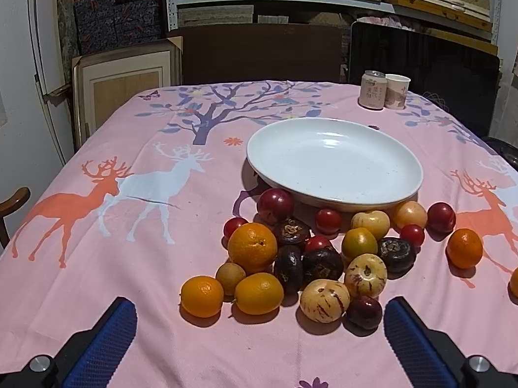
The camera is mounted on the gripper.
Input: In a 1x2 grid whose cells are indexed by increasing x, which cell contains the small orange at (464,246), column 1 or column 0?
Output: Column 1.
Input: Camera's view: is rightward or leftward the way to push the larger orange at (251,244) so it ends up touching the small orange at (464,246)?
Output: Rightward.
